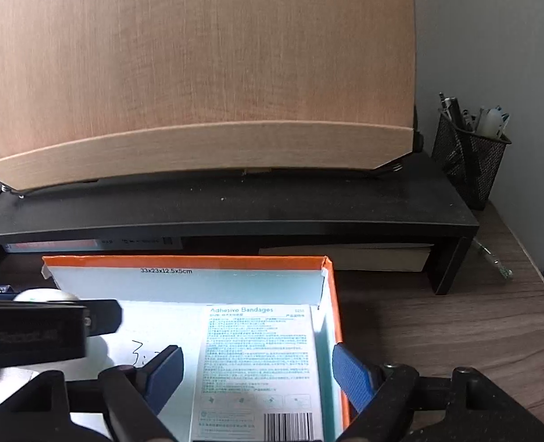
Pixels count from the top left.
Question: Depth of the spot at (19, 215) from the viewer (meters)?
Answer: Depth: 0.232 m.

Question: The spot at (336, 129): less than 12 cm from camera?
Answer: No.

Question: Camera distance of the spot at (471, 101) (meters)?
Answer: About 0.360 m from the camera.

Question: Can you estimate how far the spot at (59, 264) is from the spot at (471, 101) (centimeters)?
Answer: Close to 48.8 cm.

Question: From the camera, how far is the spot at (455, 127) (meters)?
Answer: Depth: 0.313 m.

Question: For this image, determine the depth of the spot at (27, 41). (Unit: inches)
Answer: Looks like 8.2 in.

